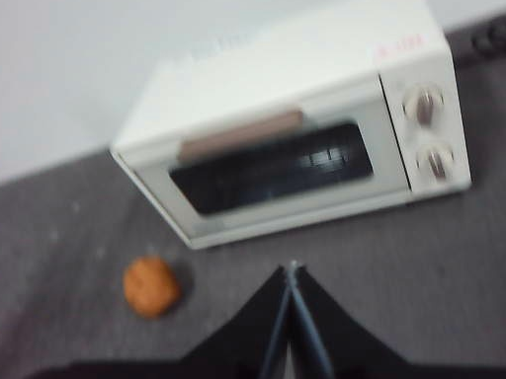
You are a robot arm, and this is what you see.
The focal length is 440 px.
Q: Picture this frame reflected across its horizontal center line. On which side of the oven at pixel x=296, y=117, left or right, does the potato at pixel x=151, y=284 land?
A: left
Q: From the camera's view, the oven at pixel x=296, y=117 is on which side of the potato at pixel x=151, y=284: right or left?
A: right
